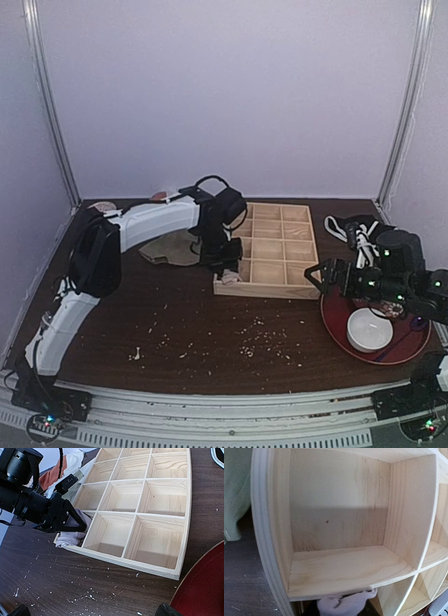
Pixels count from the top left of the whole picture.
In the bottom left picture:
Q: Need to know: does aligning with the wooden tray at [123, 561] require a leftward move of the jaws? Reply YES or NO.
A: NO.
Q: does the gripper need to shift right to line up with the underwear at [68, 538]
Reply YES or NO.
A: NO.
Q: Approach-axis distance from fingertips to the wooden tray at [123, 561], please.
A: 11.9 cm.
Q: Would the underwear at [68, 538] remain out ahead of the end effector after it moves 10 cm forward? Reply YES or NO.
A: YES.
